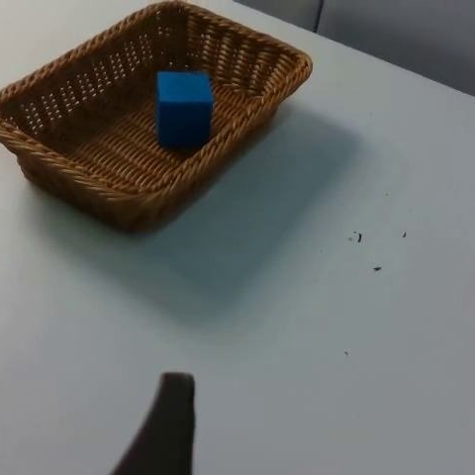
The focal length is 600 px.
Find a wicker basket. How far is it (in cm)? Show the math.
Location: (75, 121)
Opposite edges: (99, 34), (215, 175)
Size in the image = √((215 - 99)² + (175 - 34)²) = 183 px
Physical size ≈ 18.9 cm
Distance from the camera = focal length · physical size / size in the image = 600 · 18.9 / 183 = 62.0 cm
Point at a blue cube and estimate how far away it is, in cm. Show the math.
Location: (183, 93)
Opposite edges: (185, 72), (185, 146)
Size in the image = 146 - 72 = 74 px
Physical size ≈ 6.9 cm
Distance from the camera = focal length · physical size / size in the image = 600 · 6.9 / 74 = 55.9 cm
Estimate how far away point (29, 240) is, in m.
0.512
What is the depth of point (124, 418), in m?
0.410
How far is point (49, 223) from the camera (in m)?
0.527
